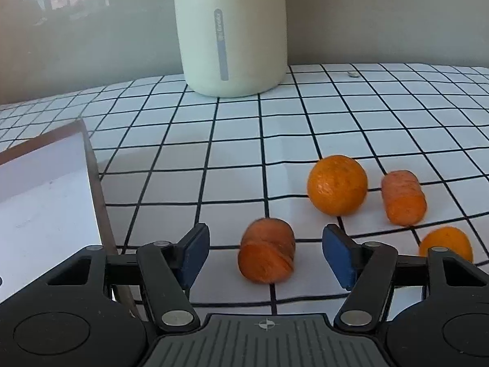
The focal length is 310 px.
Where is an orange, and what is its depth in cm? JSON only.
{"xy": [336, 187], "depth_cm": 17.5}
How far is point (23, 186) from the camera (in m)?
0.21
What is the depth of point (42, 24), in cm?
36.5
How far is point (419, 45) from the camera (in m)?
0.42
